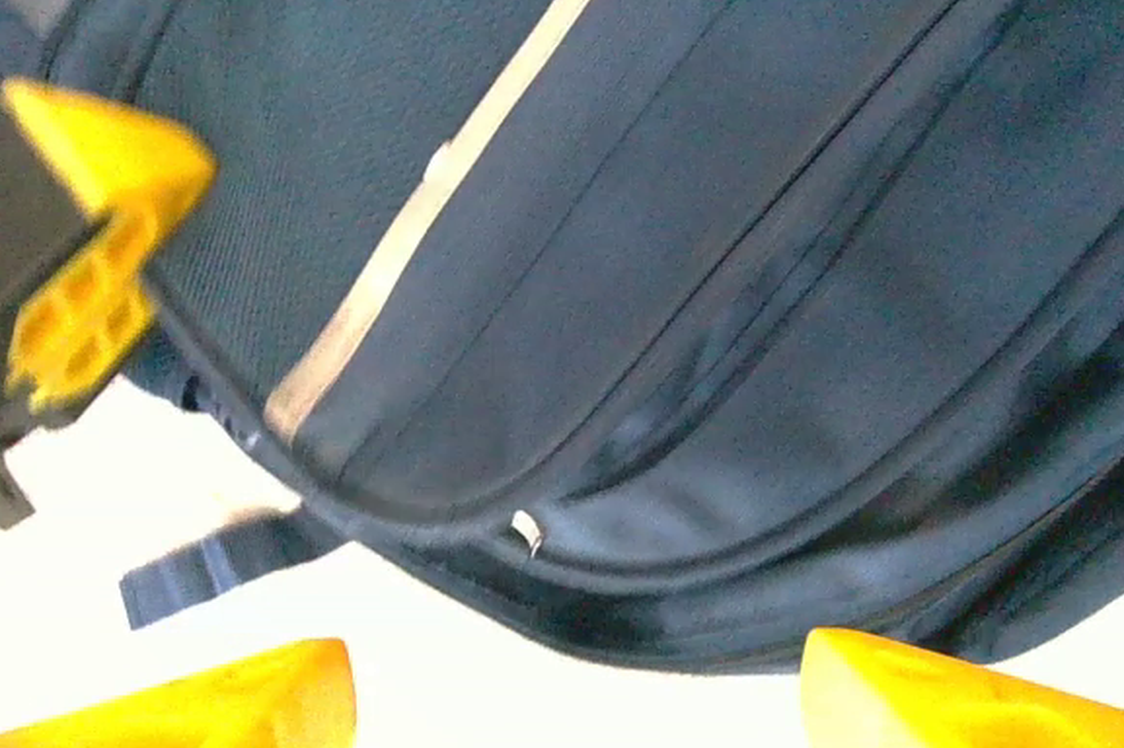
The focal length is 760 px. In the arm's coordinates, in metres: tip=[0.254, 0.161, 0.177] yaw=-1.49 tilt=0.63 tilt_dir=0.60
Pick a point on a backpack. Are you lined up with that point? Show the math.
Backpack: pixel (698, 285)
Where the gripper would land if lowered straight down: (689, 579)
Error right in the image ≈ 0.010 m
Error up in the image ≈ 0.053 m
Image right, in the arm's axes = (cos(yaw), sin(yaw)) = (cos(-1.49), sin(-1.49)) = (0.081, -0.997)
Image up, in the arm's axes = (-sin(yaw), cos(yaw)) = (0.997, 0.081)
Move = error right * image right + error up * image up = 0.010 * (0.081, -0.997) + 0.053 * (0.997, 0.081) = (0.054, -0.006) m
New position = tip + move = (0.254, 0.161) + (0.054, -0.006) = (0.308, 0.155) m
Distance to move = sqrt(0.054^2 + (-0.006)^2) = 0.054 m
Lined up (within 0.02 m)? 0.054 >= 0.02, so no
